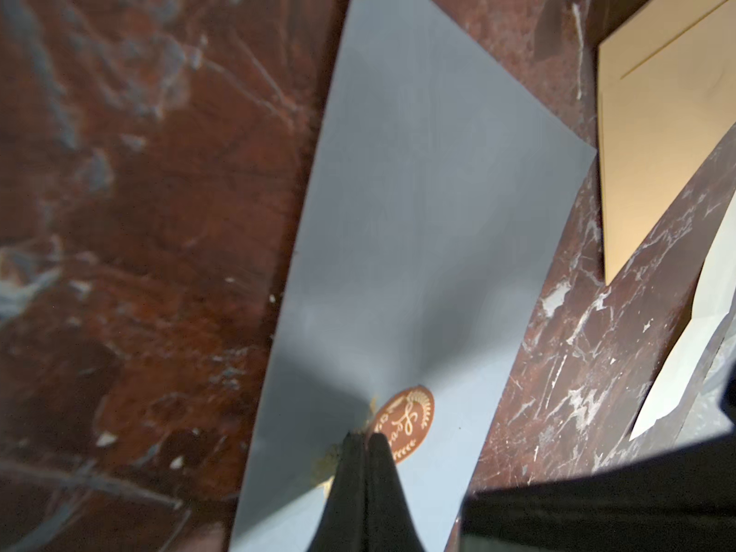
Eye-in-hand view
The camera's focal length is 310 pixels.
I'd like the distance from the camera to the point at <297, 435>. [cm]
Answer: 8.4
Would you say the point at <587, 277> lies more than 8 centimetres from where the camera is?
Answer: Yes.
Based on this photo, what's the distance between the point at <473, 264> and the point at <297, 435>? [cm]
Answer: 7.2
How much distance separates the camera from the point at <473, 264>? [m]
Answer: 0.103
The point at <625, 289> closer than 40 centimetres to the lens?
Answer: Yes.
